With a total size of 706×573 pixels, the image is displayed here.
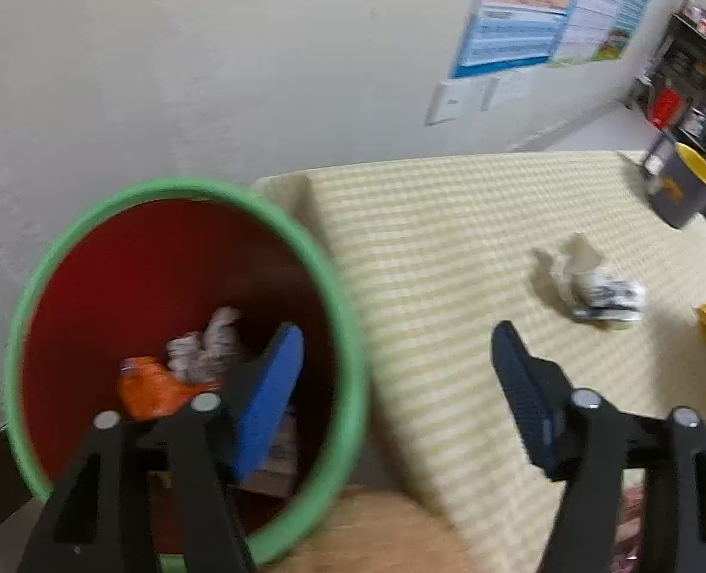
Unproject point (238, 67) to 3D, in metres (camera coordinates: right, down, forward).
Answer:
(-0.124, -0.216, 0.311)

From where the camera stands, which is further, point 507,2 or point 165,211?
point 507,2

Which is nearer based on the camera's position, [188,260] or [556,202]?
[188,260]

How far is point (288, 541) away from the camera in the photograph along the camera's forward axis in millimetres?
139

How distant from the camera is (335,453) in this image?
16.4cm

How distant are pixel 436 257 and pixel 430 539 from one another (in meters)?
0.193

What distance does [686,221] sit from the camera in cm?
32.3

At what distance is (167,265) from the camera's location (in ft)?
0.919

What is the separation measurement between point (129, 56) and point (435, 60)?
1.438ft

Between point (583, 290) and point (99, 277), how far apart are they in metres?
0.373

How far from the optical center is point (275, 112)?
1.286 feet

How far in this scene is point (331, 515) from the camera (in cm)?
15.9

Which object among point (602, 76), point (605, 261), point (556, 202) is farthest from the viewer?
point (602, 76)

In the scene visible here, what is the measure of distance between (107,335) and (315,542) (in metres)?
0.247

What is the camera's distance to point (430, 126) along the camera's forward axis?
0.616m

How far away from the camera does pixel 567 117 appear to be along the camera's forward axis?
1.085 m

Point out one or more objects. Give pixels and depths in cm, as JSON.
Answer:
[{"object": "bin", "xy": [354, 368], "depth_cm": 18.9}]

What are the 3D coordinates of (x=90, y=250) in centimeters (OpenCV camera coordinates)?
(-20.0, -1.9, 22.4)
